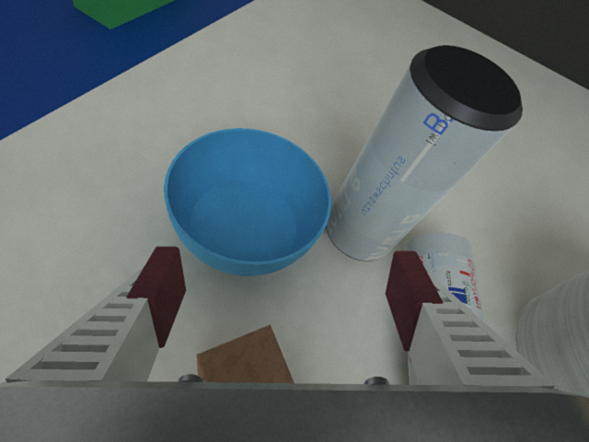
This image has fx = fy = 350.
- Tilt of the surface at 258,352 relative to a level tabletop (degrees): 0°
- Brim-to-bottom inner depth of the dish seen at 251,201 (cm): 4cm
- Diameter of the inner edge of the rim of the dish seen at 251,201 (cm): 9cm
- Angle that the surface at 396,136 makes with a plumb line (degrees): 0°
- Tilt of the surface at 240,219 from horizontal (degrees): 0°
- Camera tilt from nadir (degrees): 34°
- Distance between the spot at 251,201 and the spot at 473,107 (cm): 15cm
